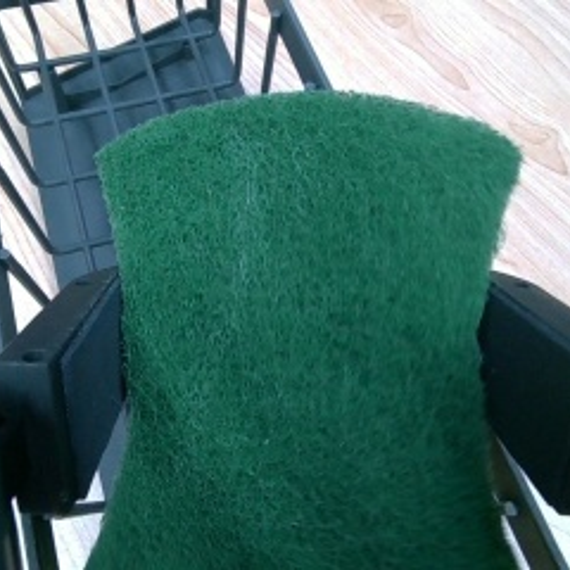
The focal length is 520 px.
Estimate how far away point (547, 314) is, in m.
0.08
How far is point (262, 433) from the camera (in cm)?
7.7
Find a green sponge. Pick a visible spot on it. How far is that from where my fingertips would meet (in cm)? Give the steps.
Where the fingertips would meet: at (294, 314), depth ≈ 11.2 cm
Green sponge: at (307, 205), depth ≈ 8.6 cm
Forward = object depth - fingertip depth = 8.6 - 11.2 = -2.6 cm
Right of the fingertips ≈ 0.0 cm
Down from the fingertips ≈ -2.0 cm
Distance = √(forward² + right² + down²) = √((-2.6)² + 0.0² + (-2.0)²) = 3.3 cm
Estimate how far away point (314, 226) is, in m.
0.09
